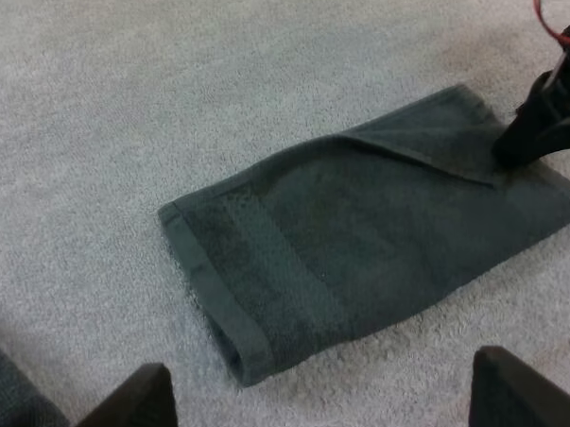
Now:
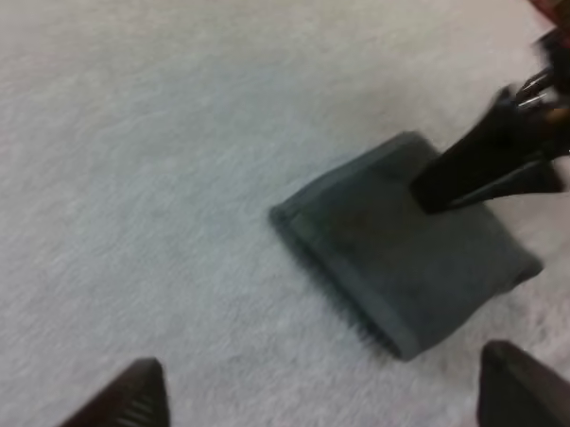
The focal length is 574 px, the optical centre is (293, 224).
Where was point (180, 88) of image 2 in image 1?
[238, 35]
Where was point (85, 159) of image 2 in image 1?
[150, 108]
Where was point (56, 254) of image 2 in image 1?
[127, 199]
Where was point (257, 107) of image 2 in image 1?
[316, 51]
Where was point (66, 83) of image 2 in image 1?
[129, 35]
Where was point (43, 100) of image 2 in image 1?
[107, 52]
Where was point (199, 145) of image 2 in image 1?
[259, 92]
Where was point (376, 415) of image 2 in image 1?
[444, 354]
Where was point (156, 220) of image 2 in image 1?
[220, 166]
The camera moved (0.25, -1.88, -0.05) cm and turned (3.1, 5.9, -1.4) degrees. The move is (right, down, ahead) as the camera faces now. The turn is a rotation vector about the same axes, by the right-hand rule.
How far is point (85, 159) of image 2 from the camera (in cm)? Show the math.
Same point in image 1: (150, 108)
Lens distortion: small
Corrected for the turn = (150, 108) rotated by (-3.1, -5.9, 1.4) degrees = (90, 133)
Parallax in y = 133 - 159 = -26 px
Pixels from centre = 133 - 224 = -91 px
Depth = (focal length · move down - pixels from centre · move ahead) / parallax = (574 · (-1.88) - (-91) · (-0.05)) / (-26) = (-1079.12 - 4.55) / (-26) = -1083.67 / (-26) = 41.7 cm
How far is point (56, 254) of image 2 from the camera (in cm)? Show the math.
Same point in image 1: (127, 199)
Lens distortion: small
Corrected for the turn = (127, 199) rotated by (-3.1, -5.9, 1.4) degrees = (61, 225)
Parallax in y = 225 - 254 = -29 px
Pixels from centre = 225 - 224 = 1 px
Depth = (focal length · move down - pixels from centre · move ahead) / parallax = (574 · (-1.88) - 1 · (-0.05)) / (-29) = (-1079.12 - (-0.05)) / (-29) = -1079.07 / (-29) = 37.2 cm
